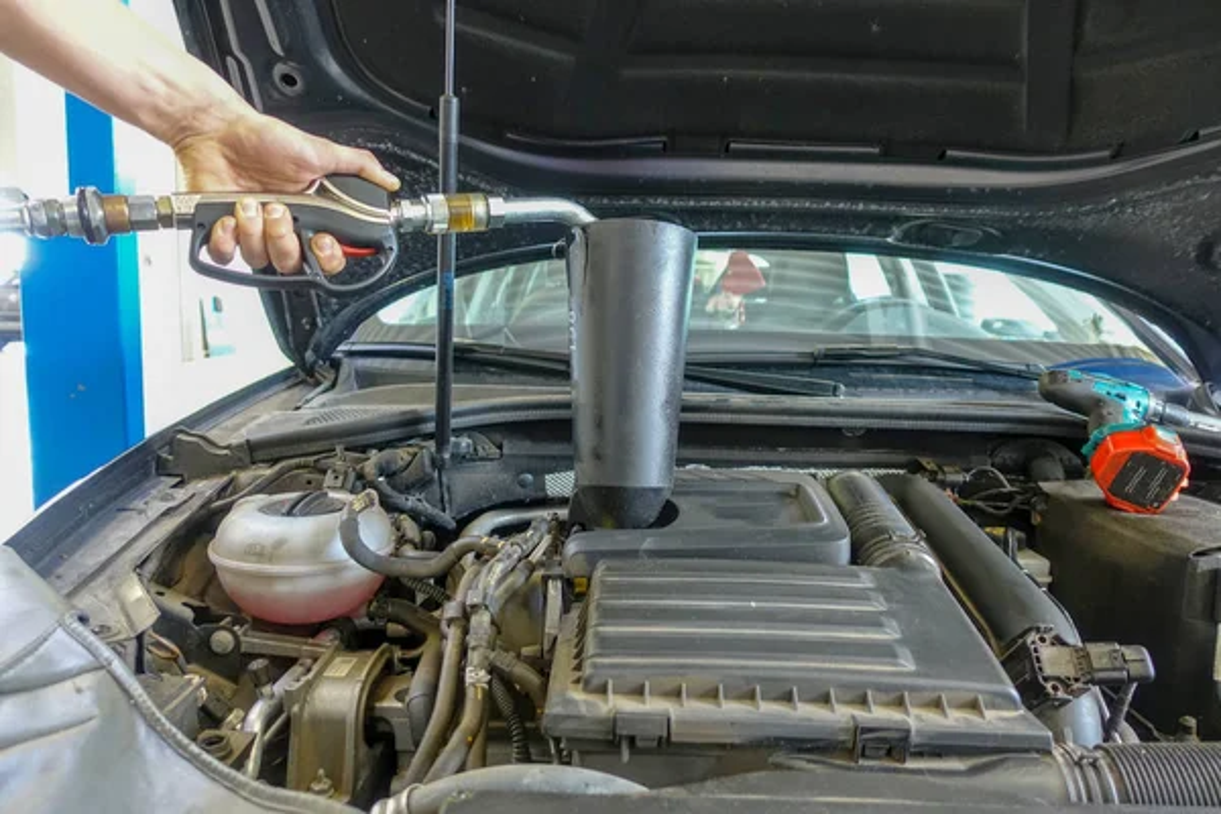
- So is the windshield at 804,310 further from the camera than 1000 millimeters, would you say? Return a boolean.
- True
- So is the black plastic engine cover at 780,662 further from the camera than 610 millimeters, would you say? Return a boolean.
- True
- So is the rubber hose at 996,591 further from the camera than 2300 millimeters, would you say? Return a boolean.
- False
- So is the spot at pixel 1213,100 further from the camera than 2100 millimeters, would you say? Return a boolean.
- False
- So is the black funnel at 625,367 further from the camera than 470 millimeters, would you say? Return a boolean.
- True
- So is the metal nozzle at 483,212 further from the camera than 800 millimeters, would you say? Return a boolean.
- True
